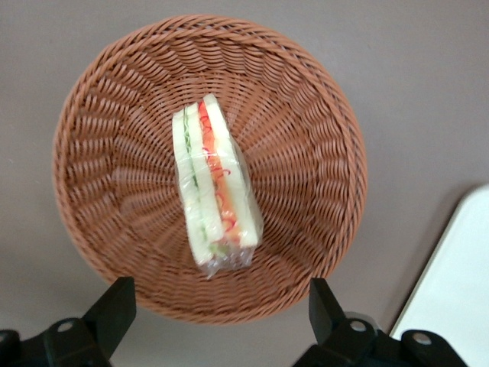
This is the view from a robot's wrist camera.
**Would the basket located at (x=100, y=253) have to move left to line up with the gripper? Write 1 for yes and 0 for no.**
0

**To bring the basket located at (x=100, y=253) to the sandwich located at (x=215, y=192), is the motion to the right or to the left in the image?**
Right

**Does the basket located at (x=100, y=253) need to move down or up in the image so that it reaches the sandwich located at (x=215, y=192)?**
Up

